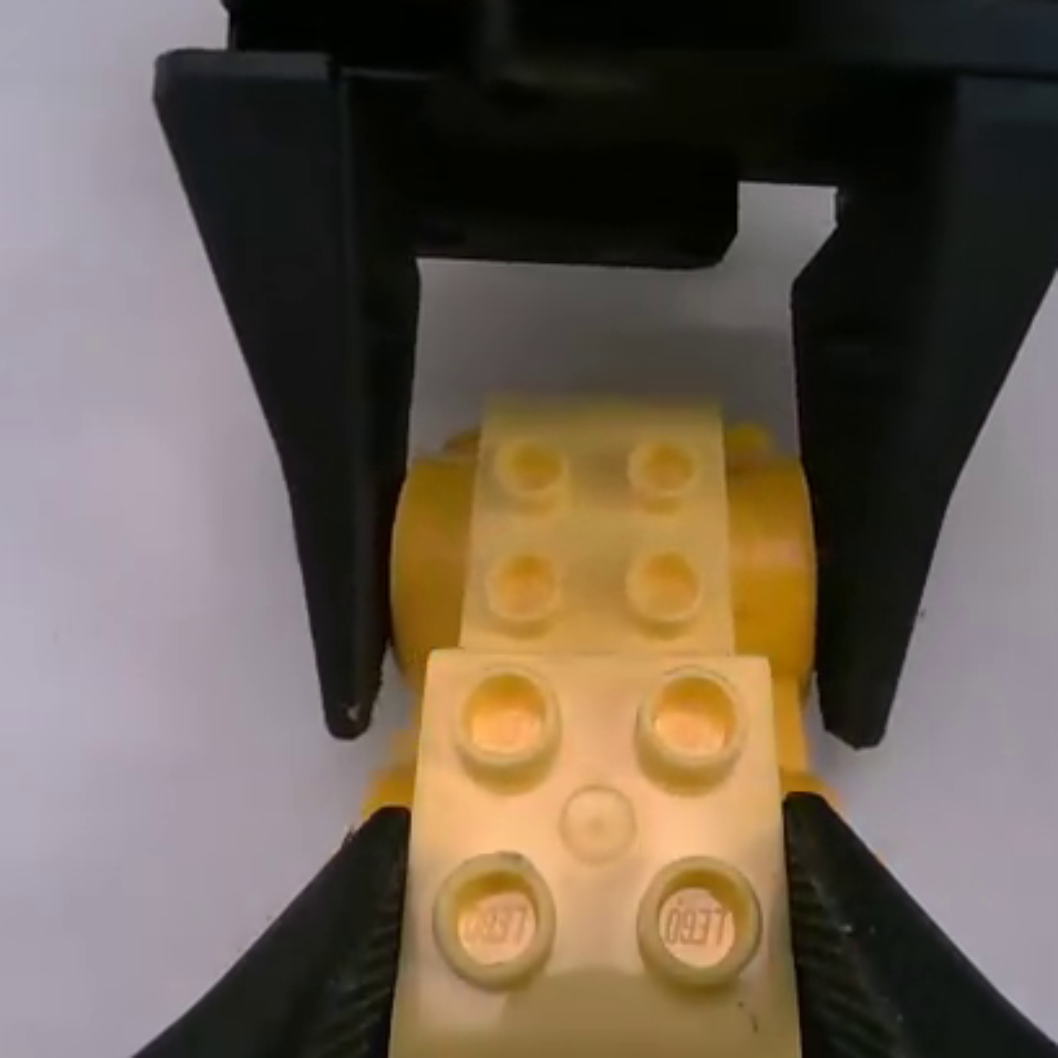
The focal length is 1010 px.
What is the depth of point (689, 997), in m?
0.078
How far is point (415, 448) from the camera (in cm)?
18.0
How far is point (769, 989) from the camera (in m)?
0.078
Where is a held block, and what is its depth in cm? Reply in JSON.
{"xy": [601, 1023], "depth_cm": 7.7}
